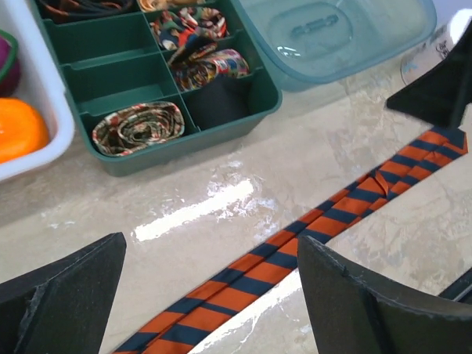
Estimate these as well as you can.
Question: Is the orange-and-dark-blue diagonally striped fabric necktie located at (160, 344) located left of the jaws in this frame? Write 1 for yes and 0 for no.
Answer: 1

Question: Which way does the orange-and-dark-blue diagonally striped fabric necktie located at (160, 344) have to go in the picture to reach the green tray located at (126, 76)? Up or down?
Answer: up

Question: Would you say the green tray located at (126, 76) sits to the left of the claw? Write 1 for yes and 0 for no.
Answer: 1

